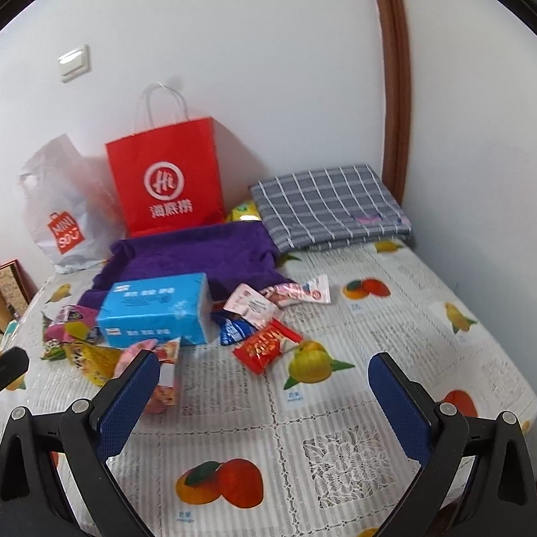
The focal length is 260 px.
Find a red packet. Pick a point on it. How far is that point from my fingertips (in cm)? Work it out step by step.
Where the fingertips would meet: at (266, 351), depth: about 12.9 cm
Red packet: at (274, 340), depth: about 29.5 cm
Forward = object depth - fingertip depth = 29.5 - 12.9 = 16.6 cm
Right of the fingertips: about 1.1 cm
Down from the fingertips: about 3.3 cm
Total distance = sqrt(forward^2 + right^2 + down^2) = sqrt(16.6^2 + 1.1^2 + 3.3^2) = 17.0 cm
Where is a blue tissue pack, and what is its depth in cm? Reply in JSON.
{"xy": [164, 308], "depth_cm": 29.9}
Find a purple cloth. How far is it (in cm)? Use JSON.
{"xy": [235, 252], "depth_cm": 50.2}
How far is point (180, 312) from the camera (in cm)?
29.5
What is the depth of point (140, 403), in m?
0.085
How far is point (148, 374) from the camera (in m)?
0.096
